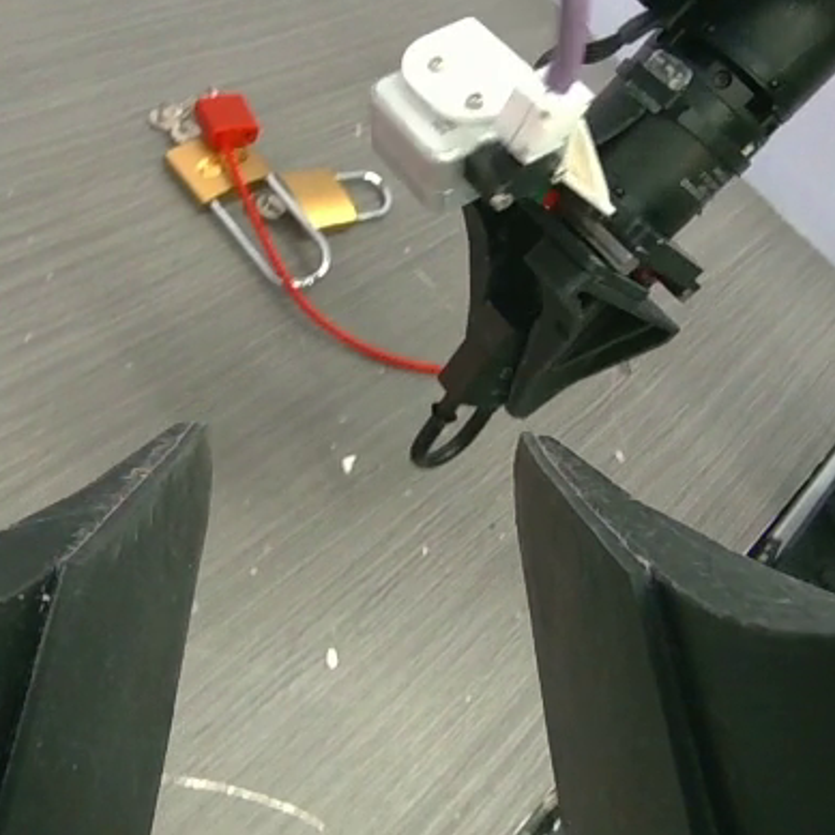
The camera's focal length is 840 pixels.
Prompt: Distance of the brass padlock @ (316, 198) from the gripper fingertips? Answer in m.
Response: About 0.415m

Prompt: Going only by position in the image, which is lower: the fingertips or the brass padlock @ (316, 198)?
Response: The fingertips

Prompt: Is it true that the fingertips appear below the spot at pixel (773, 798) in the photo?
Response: No

